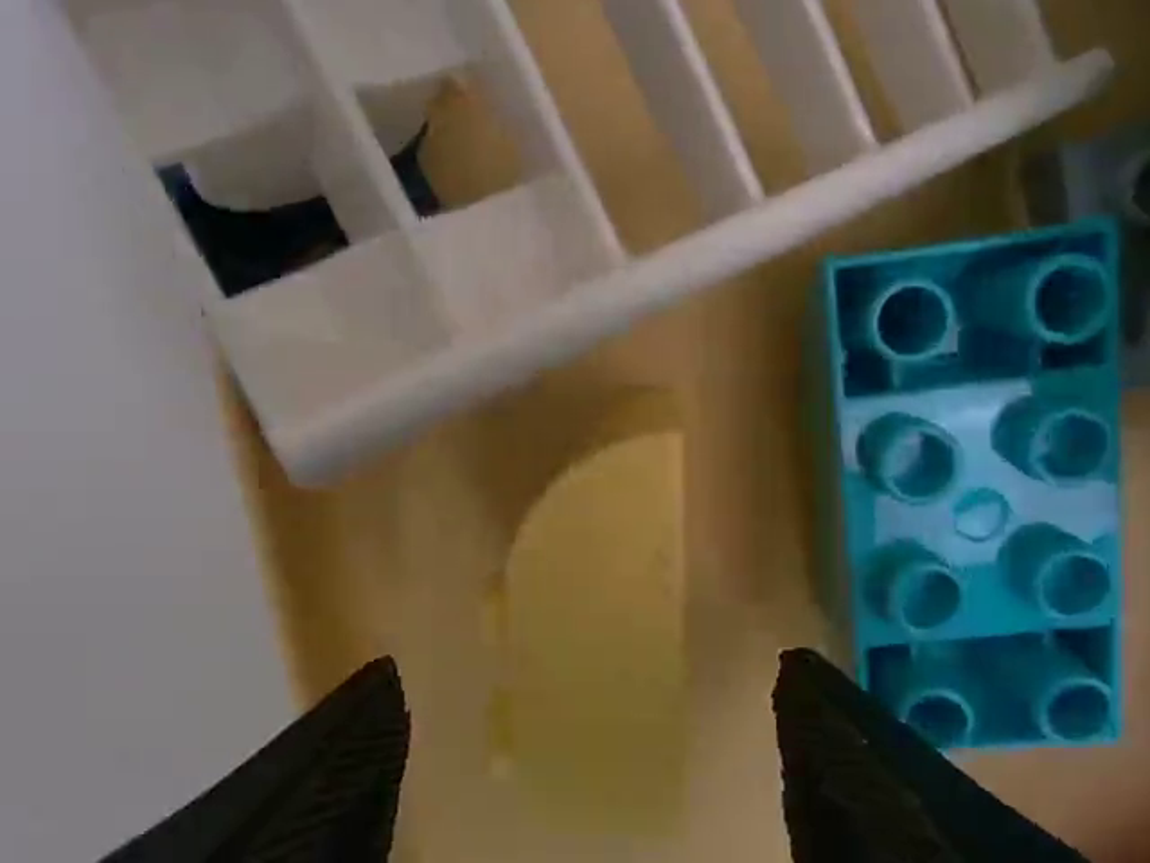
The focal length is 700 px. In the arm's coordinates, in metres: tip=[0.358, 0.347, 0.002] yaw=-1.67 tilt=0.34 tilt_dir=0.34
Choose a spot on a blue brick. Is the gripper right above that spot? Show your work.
Blue brick: pixel (964, 358)
Spot straight below the gripper: (612, 629)
Gap right in the image ≈ 0.046 m
Gap up in the image ≈ 0.045 m
Image right, in the arm's axes = (cos(yaw), sin(yaw)) = (cos(-1.67), sin(-1.67)) = (-0.099, -0.995)
Image up, in the arm's axes = (-sin(yaw), cos(yaw)) = (0.995, -0.099)
Move = gap right × image right + gap up × image up = 0.046 × (-0.099, -0.995) + 0.045 × (0.995, -0.099) = (0.040, -0.050) m
New position = tip + move = (0.358, 0.347) + (0.040, -0.050) = (0.398, 0.297) m
Length of the move = √(0.040² + (-0.050)²) = 0.064 m
Lined up (within 0.02 m)? 0.064 ≥ 0.02, so no
